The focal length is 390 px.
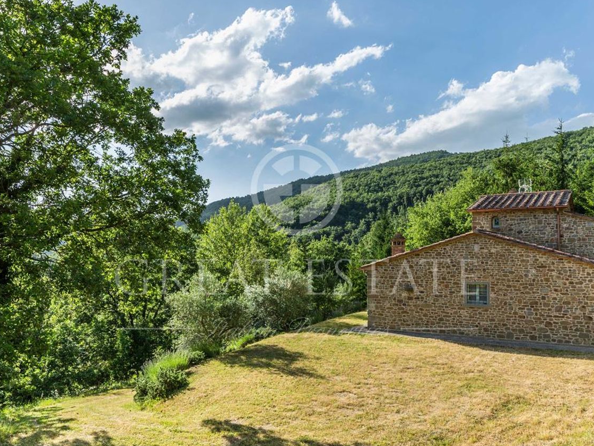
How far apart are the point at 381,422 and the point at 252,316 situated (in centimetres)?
1069

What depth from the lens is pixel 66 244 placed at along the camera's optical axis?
868 centimetres

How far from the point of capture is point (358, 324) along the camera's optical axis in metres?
17.9

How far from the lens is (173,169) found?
387 inches

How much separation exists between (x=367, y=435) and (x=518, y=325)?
9.39 metres

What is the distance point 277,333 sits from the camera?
675 inches

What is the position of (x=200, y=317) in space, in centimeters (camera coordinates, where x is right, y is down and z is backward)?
(-373, 372, -1492)

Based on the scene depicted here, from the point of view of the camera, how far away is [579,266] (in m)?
12.7

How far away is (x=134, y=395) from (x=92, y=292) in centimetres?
446

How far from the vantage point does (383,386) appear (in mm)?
9168

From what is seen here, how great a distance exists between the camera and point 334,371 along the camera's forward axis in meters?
10.5

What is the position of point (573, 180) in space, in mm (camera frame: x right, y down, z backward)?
(20709, -3082, -29309)

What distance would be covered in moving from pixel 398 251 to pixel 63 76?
1464 cm

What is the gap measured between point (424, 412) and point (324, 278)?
764 inches

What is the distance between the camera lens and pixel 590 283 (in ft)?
40.9

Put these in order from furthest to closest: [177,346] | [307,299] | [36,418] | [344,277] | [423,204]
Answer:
1. [423,204]
2. [344,277]
3. [307,299]
4. [177,346]
5. [36,418]

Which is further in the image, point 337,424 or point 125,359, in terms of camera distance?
point 125,359

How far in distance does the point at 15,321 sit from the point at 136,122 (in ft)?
16.0

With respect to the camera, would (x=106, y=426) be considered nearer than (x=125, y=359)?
Yes

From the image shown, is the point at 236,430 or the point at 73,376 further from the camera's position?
the point at 73,376

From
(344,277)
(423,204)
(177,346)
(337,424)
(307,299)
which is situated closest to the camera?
(337,424)

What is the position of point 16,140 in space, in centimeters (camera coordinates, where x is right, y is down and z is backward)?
(-563, -161, -800)

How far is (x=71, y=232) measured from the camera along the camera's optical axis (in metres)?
8.25
